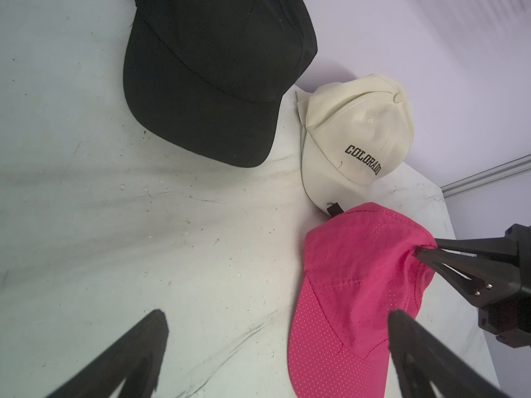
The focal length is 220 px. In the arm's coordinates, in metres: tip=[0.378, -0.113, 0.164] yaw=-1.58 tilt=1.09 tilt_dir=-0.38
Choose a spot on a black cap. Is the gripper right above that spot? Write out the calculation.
Black cap: at (217, 57)
Going straight down, the gripper lands at: (187, 324)
Error right in the picture ≈ -0.037 m, after correcting for the viewing angle (in raw pixels, the point is right of the landing spot)
Error up in the picture ≈ 0.225 m
Picture right, in the arm's axes = (cos(yaw), sin(yaw)) = (cos(-1.58), sin(-1.58)) = (-0.009, -1.000)
Picture up, in the arm's axes = (-sin(yaw), cos(yaw)) = (1.000, -0.009)
Move = error right · picture right + error up · picture up = -0.037 · (-0.009, -1.000) + 0.225 · (1.000, -0.009) = (0.225, 0.035) m
Goal = tip + move = (0.378, -0.113) + (0.225, 0.035) = (0.603, -0.078) m
Distance to move = √(0.225² + 0.035²) = 0.228 m
Lined up (within 0.02 m)? 0.228 ≥ 0.02, so no
